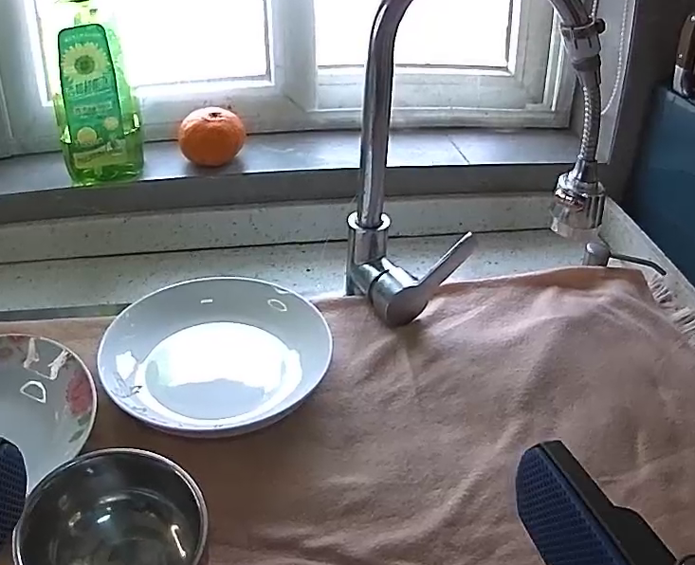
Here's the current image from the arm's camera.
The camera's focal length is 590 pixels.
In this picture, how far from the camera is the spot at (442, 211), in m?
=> 0.680 m from the camera.
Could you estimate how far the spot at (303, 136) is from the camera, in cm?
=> It's about 71.2 cm away.
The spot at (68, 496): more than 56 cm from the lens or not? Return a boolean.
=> false
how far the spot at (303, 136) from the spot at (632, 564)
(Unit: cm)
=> Best guess: 68.1 cm.
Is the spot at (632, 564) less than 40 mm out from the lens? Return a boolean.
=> false
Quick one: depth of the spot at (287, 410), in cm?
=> 38.5 cm or so.
